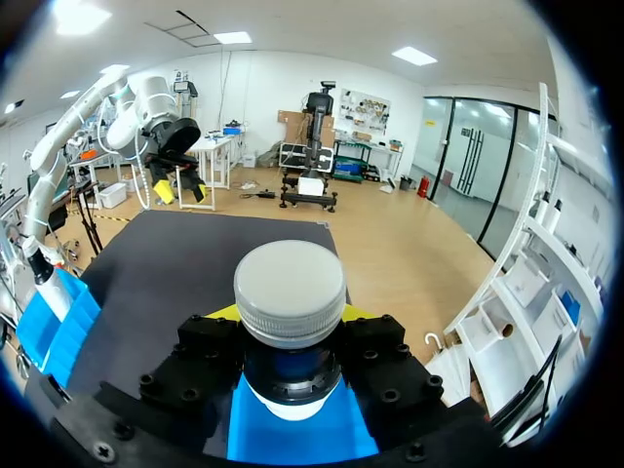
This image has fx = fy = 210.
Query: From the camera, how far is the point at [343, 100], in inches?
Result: 139.7 in
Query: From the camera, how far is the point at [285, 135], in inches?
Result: 149.3 in
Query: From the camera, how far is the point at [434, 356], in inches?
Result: 37.0 in
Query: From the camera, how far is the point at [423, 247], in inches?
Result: 82.7 in
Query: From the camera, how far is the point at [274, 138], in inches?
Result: 150.8 in
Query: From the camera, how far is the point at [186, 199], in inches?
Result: 90.8 in
